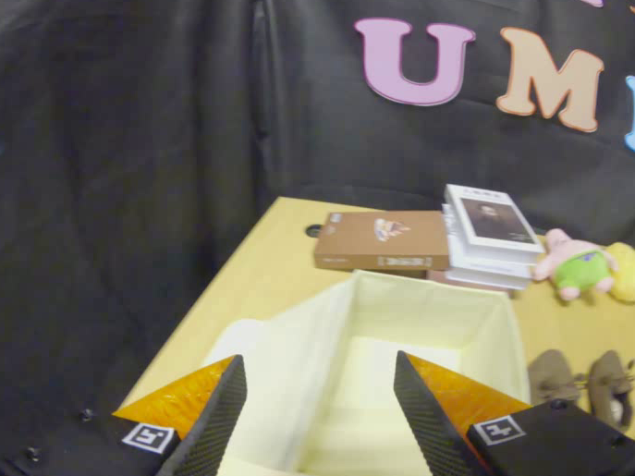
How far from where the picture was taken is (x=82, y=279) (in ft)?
1.561

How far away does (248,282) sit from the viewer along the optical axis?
0.593m

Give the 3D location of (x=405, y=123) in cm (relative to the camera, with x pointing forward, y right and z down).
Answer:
(82.4, 26.1, -39.5)

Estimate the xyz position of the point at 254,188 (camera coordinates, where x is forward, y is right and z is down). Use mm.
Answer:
(944, -201, -183)

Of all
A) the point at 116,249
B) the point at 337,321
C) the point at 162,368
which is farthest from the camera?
the point at 116,249

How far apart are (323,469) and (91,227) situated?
1.992 feet

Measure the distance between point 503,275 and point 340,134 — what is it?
2.233 ft

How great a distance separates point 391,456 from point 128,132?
0.764 metres

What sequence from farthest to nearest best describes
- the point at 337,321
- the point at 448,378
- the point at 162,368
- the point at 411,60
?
the point at 411,60 → the point at 162,368 → the point at 337,321 → the point at 448,378

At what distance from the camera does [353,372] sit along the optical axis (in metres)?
0.396

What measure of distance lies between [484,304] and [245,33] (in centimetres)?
91.1

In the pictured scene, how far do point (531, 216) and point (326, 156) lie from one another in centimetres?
72.3

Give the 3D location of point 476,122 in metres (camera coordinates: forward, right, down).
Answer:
(0.737, 0.461, -0.389)

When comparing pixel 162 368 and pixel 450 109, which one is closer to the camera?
pixel 162 368

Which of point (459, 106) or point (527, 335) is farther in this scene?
point (459, 106)

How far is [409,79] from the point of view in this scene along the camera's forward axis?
734 mm

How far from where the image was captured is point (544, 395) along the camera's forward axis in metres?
0.304

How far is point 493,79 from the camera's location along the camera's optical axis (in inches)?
25.08

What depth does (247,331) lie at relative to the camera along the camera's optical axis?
468 mm

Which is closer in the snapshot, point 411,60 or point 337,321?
point 337,321

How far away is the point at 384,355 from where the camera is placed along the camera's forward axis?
1.372 ft

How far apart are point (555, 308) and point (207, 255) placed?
0.886m

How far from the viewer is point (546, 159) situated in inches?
27.55
